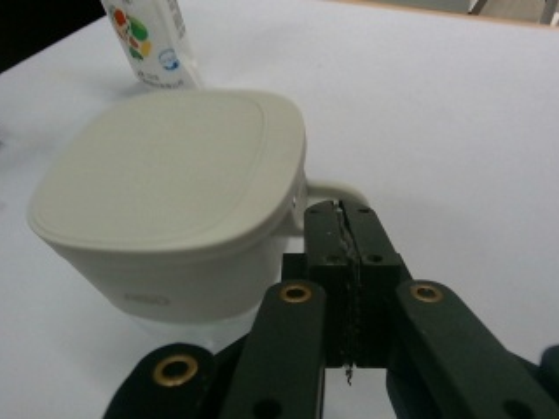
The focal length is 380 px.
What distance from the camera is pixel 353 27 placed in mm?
398

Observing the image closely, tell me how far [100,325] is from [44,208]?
4.94 inches

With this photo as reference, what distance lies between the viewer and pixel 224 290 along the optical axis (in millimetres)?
125

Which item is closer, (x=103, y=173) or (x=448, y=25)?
(x=103, y=173)

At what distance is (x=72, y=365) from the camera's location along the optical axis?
213 millimetres

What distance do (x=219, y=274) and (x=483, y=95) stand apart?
27.6cm

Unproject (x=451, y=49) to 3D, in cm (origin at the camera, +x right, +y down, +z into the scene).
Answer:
(16.0, -14.8, 34.0)

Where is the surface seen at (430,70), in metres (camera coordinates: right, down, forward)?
(0.133, -0.122, 0.326)

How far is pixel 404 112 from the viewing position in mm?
297

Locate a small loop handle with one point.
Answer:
(331,192)

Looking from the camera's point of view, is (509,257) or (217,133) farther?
(509,257)

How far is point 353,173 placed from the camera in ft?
0.872

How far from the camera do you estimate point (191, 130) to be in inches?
5.56

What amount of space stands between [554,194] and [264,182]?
0.670 feet

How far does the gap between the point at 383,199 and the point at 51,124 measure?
0.323 metres

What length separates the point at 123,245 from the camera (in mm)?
110

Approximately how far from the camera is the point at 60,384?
0.680 ft

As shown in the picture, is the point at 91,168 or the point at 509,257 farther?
the point at 509,257
